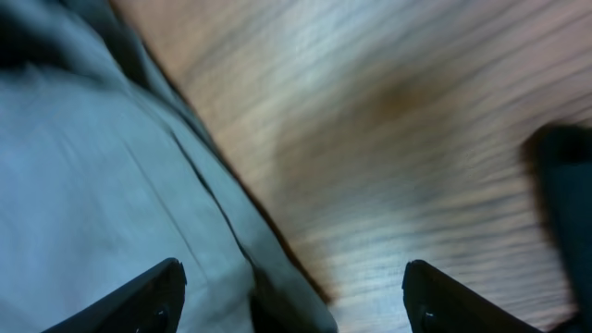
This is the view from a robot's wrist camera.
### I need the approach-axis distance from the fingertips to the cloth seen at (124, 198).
3.9 inches.

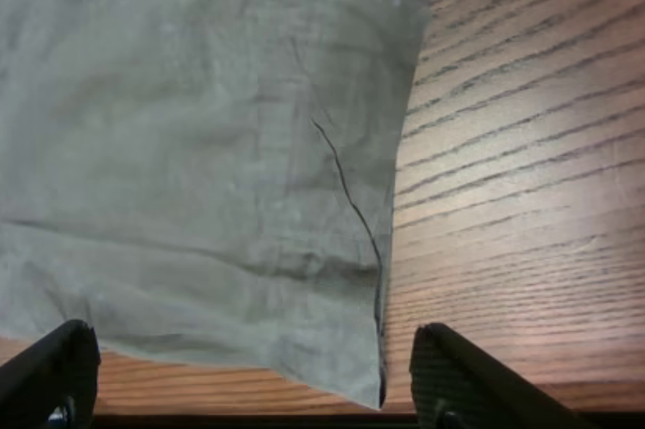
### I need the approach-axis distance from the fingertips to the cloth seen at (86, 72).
6.0 inches.

